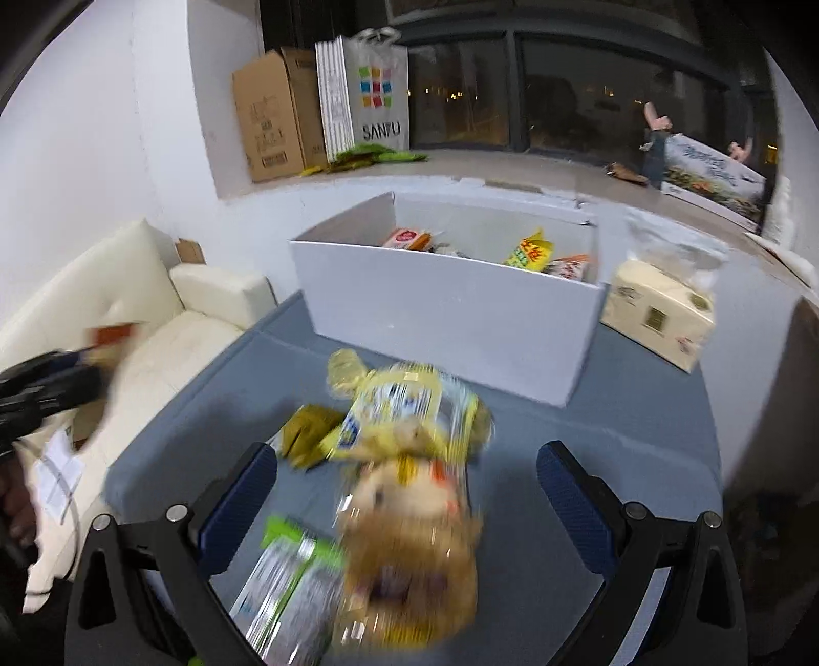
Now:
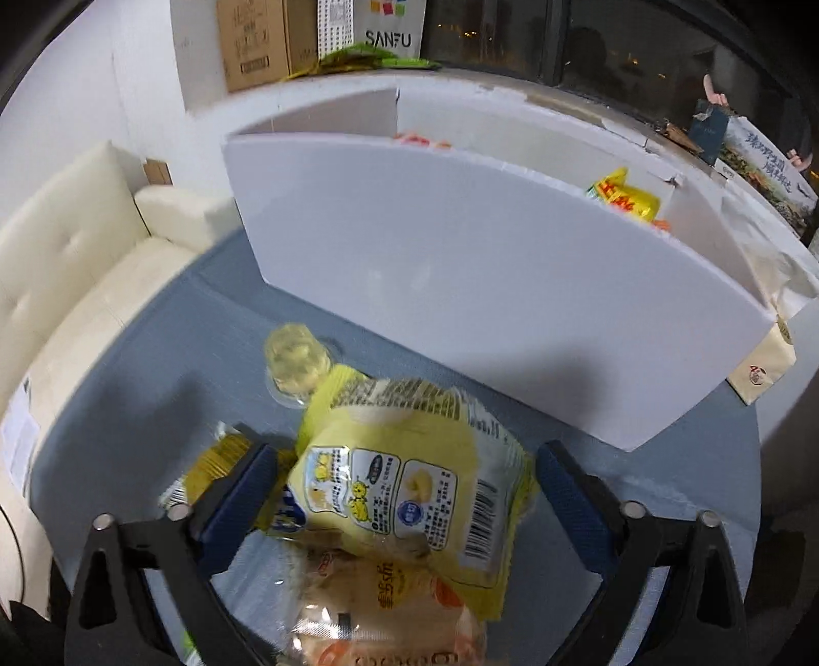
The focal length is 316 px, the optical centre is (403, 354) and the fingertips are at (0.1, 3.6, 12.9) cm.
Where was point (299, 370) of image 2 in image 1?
[348, 375]
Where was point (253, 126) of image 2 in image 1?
[306, 232]
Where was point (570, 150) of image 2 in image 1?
[511, 220]
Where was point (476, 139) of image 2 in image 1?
[449, 224]
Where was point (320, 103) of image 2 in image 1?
[343, 212]
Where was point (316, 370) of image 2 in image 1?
[358, 377]
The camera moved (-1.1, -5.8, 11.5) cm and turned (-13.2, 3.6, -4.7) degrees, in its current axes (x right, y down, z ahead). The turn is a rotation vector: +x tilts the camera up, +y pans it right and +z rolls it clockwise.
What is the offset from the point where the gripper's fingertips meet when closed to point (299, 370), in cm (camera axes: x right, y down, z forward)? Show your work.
Same point in image 1: (348, 375)
Lens distortion: small
With the camera's turn undone = (348, 375) rotated by (13.2, -3.6, 4.7) degrees = (328, 296)
Shift in y = 296 - 370 = -74 px
Pixels from centre = 296 - 354 = -58 px
Depth = (focal length · move down - pixels from centre · move ahead) / shift = (316 · (-5.8) - (-58) · 11.5) / (-74) = (-1832.8 - (-667)) / (-74) = -1165.8 / (-74) = 15.8 cm
Right of the camera ≈ -5.4 cm
Down from the camera ≈ 0.8 cm
From the fingertips = (right, down, depth) - fingertips = (-5.4, 0.8, 15.8) - (0.1, 3.6, 12.9) = (-5.5, -2.8, 2.9) cm
Would the fingertips close on that exact spot? no
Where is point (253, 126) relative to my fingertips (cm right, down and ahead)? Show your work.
Same point in image 1: (306, 232)
Lens distortion: too large to triangulate
Depth ≈ 14.3 cm
Right of the camera ≈ -9.5 cm
Down from the camera ≈ -14.4 cm
From the fingertips = (right, down, depth) - fingertips = (-9.5, -14.4, 14.3) - (0.1, 3.6, 12.9) = (-9.6, -18.0, 1.4) cm
Would the fingertips close on that exact spot? no
